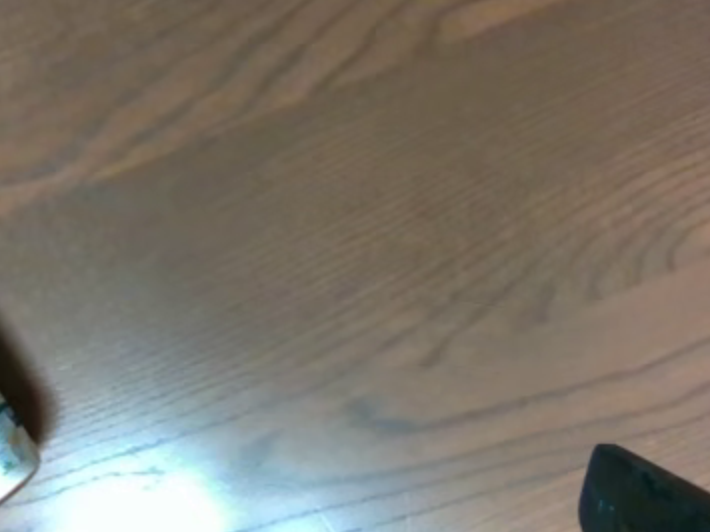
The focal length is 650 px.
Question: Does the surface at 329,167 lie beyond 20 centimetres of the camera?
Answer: Yes

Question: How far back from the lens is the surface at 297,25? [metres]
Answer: Roughly 0.385 metres

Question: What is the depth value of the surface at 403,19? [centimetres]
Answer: Roughly 39.9 centimetres

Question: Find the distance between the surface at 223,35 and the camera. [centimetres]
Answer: Roughly 37.7 centimetres

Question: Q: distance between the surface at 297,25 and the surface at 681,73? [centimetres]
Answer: Roughly 23.9 centimetres

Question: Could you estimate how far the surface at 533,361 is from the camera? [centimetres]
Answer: Roughly 42.7 centimetres

